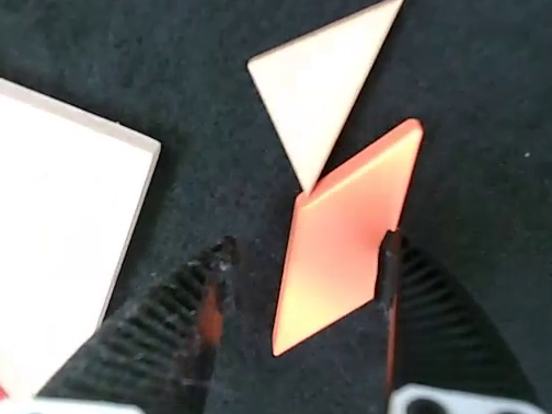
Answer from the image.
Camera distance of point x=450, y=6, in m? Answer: 0.114m
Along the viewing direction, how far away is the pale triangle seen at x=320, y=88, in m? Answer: 0.116m
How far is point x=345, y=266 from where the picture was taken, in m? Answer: 0.137m
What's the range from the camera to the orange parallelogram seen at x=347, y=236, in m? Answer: 0.133m
